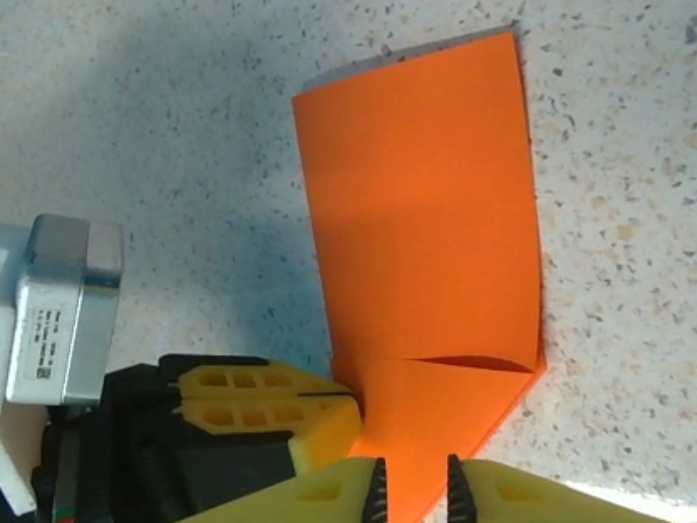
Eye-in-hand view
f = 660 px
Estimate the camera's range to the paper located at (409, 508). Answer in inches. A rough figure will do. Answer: 9 in.
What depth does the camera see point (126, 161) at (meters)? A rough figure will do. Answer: 0.37 m.
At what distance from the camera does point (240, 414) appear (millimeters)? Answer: 219 mm.
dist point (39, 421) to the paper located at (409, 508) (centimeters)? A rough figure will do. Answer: 12 cm.
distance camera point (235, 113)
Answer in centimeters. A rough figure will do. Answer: 28 cm.
